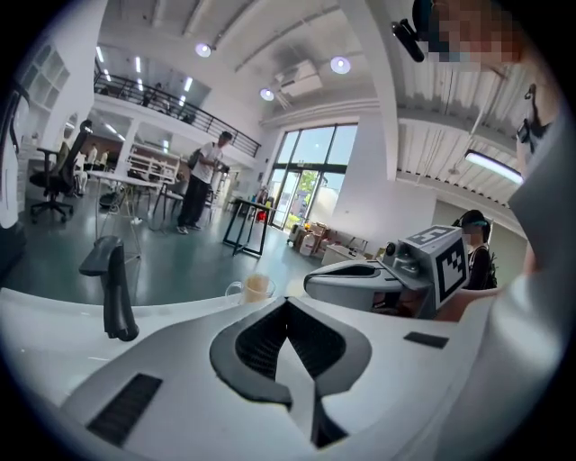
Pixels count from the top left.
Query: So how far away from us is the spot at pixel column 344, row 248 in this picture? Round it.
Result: Roughly 117 centimeters.
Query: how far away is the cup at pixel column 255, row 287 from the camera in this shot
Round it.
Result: Around 32 centimeters.
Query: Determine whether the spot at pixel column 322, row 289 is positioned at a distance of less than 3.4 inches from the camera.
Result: no
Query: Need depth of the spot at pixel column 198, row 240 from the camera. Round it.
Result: The depth is 175 centimeters.
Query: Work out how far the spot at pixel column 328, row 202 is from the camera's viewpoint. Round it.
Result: Its depth is about 415 centimeters.
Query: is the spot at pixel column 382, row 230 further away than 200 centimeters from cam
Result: yes
